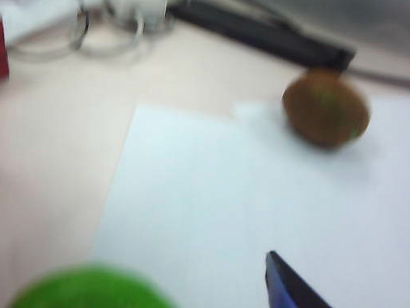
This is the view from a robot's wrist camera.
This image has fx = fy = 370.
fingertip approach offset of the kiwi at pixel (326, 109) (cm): 19
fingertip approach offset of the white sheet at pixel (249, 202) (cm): 12
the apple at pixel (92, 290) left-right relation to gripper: left
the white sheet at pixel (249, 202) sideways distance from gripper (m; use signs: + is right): 0.07
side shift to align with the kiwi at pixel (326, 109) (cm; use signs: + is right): 14
